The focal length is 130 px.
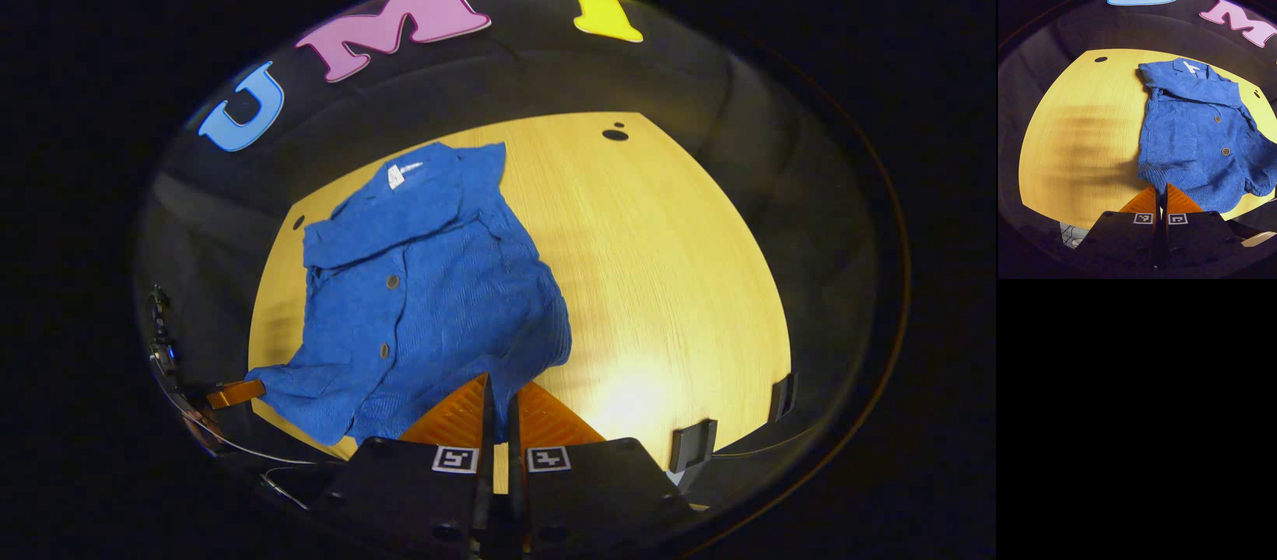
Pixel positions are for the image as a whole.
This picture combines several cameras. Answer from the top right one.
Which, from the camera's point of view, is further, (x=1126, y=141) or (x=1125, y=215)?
(x=1126, y=141)

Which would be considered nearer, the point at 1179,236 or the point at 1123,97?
the point at 1179,236

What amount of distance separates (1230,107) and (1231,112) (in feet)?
0.093

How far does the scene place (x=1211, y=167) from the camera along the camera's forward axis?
0.818 feet

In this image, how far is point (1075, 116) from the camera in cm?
31.0

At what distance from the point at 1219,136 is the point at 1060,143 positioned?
0.425 meters

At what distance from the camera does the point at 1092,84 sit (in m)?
0.365

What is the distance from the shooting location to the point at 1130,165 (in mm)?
263

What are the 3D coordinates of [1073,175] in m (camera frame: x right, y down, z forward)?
(-0.151, 0.089, 0.246)

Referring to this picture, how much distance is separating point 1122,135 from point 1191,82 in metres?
0.330

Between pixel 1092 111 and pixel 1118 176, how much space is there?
0.671ft

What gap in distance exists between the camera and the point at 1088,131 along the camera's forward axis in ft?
0.962

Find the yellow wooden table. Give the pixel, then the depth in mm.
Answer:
(1083, 135), 288 mm

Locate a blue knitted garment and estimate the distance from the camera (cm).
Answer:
[1199,132], 29.5 cm

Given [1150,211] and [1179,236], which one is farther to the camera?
[1150,211]

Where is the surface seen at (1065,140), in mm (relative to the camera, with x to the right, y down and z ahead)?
(-187, 2, 280)

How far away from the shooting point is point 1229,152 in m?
0.263

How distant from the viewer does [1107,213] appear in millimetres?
78

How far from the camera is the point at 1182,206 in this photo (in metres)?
0.087
